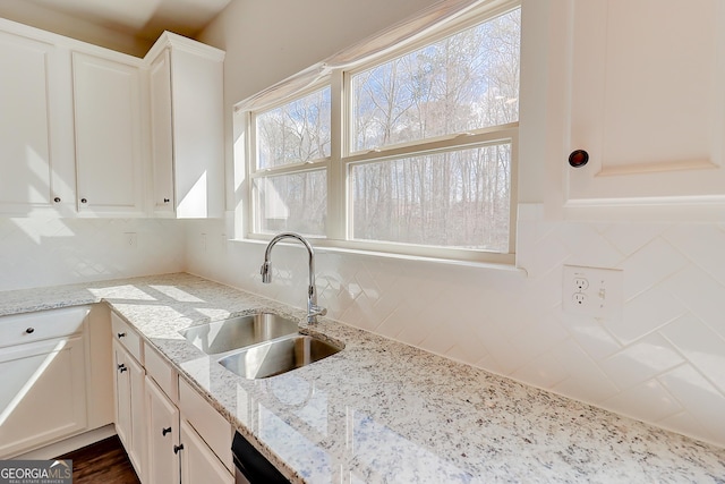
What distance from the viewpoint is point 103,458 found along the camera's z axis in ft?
6.49

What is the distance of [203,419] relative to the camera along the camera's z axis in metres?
1.03

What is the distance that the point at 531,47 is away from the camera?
93 cm

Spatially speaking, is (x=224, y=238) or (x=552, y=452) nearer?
(x=552, y=452)

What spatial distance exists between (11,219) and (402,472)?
272cm

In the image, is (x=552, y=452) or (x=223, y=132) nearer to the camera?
(x=552, y=452)

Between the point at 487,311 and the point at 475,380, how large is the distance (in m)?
0.20

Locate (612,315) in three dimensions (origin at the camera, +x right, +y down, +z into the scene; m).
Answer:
(0.59, 0.17, 0.82)

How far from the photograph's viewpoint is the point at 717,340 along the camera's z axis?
0.70m

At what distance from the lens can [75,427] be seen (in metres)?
1.98

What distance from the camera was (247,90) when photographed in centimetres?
204

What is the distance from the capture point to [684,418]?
2.42ft

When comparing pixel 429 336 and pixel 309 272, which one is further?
pixel 309 272

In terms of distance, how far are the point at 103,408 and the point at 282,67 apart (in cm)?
224

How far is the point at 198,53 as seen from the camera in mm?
2111

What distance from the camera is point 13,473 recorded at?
1.74m

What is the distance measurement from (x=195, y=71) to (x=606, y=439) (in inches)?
99.6

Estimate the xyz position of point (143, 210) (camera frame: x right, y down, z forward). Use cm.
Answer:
(-149, -22, 235)

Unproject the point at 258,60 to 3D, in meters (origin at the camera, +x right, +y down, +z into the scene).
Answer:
(-0.58, -1.02, 1.94)

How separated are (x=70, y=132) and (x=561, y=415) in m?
2.74

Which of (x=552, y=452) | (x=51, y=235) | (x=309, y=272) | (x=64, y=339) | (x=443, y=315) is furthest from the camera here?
(x=51, y=235)

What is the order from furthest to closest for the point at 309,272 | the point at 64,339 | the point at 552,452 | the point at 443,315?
the point at 64,339 → the point at 309,272 → the point at 443,315 → the point at 552,452

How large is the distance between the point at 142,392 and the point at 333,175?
131 centimetres
